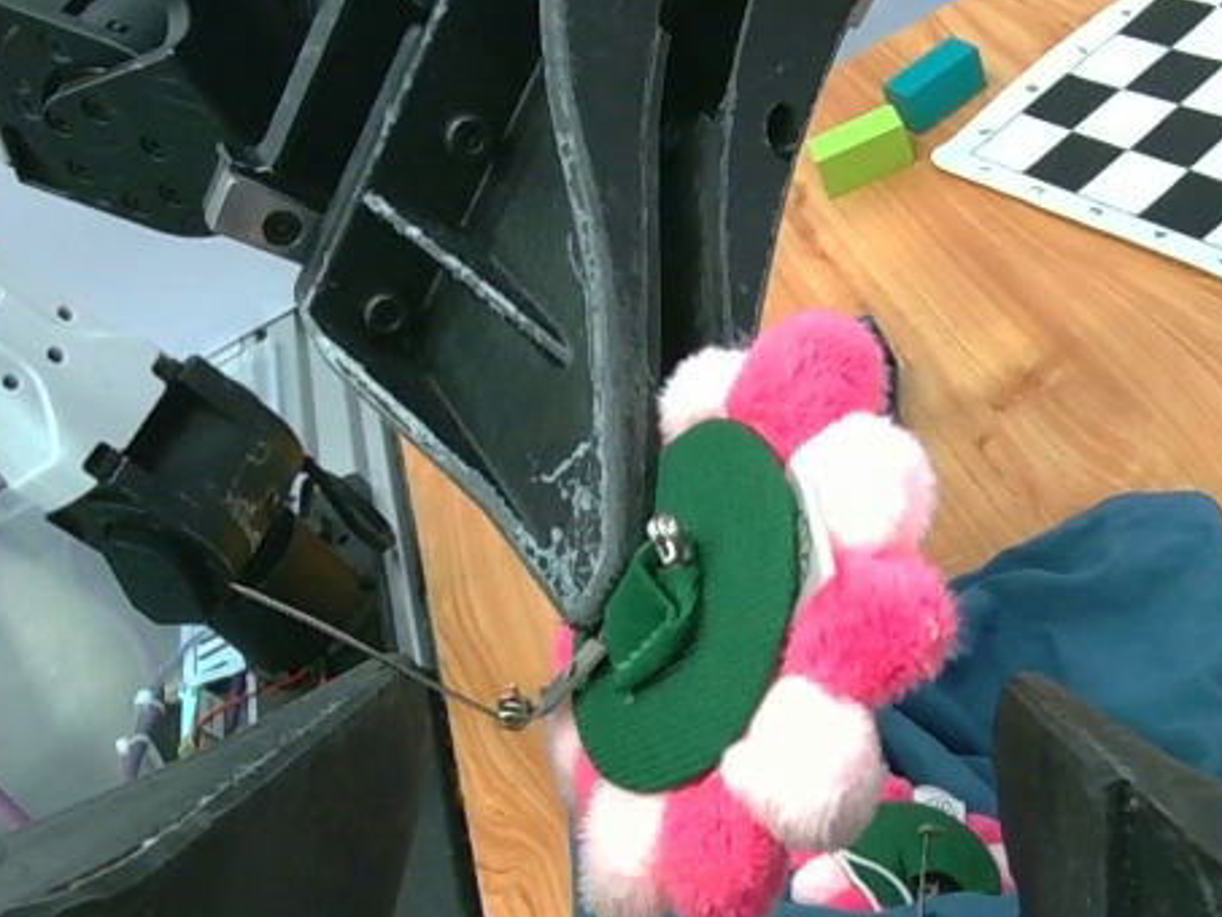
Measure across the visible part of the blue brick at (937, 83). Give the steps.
True span ≈ 5.4 cm
Endpoints: (898, 112), (977, 55)
Span in the image = √((977 − 898)² + (112 − 55)²) = 97 px
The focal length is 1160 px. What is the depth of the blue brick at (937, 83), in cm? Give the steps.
Distance from the camera = focal length × true span / span in the image = 1160 × 5.4 / 97 = 64.6 cm
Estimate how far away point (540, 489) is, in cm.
15.3
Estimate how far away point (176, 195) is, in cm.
26.9
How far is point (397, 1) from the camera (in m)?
0.173
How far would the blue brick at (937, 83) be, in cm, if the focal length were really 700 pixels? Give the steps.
Distance from the camera = focal length × true span / span in the image = 700 × 5.4 / 97 = 39.0 cm
